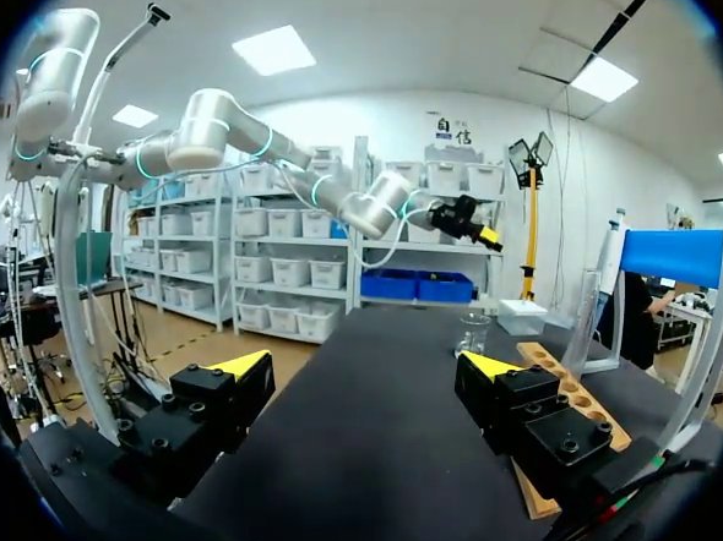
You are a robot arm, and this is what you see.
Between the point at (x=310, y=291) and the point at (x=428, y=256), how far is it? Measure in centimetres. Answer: 113.8
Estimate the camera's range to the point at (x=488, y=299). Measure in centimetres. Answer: 190.0
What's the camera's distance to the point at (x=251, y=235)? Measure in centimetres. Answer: 211.6
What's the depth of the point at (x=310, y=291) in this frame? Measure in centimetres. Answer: 210.3
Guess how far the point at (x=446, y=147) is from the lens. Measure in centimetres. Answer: 222.8
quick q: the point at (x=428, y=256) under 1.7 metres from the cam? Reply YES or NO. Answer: NO
